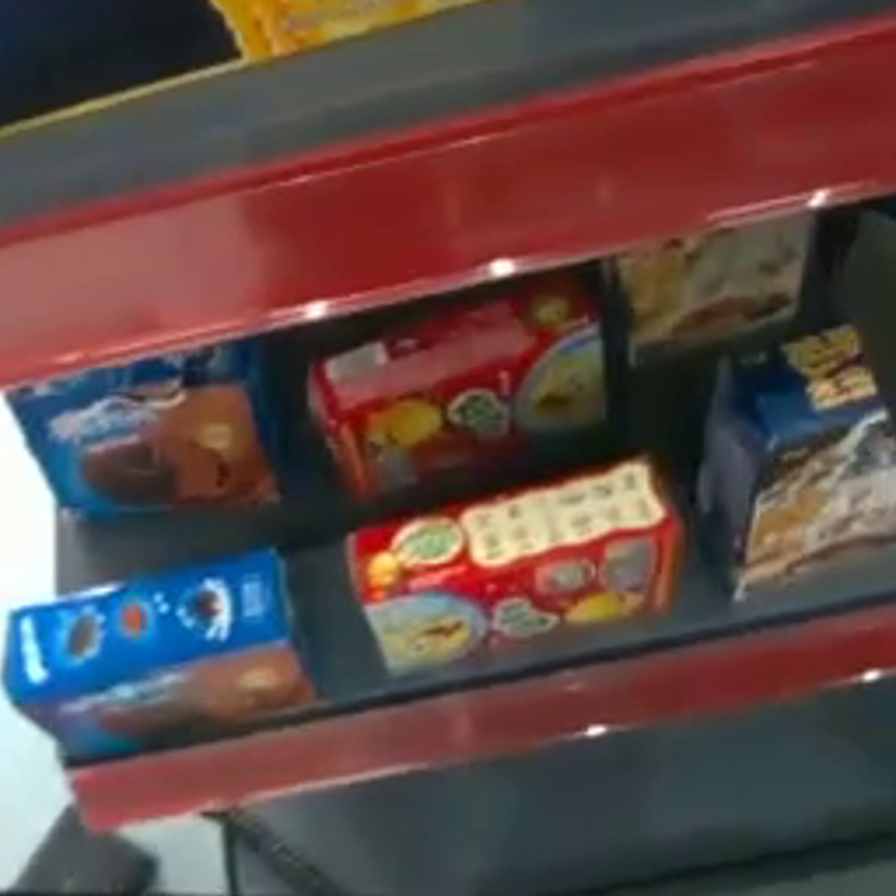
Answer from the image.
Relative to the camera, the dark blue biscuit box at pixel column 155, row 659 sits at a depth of 0.520 m.
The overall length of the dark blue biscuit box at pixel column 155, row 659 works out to 0.135 m.
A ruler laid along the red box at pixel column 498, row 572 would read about 0.148 m.
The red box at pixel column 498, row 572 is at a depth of 0.521 m.
